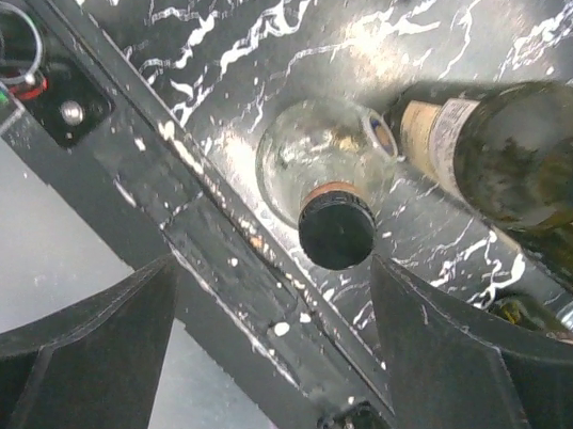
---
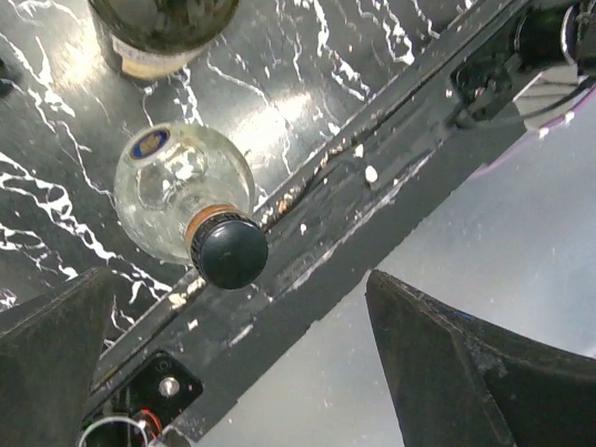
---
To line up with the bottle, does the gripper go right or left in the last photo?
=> left
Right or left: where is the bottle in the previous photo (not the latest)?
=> right
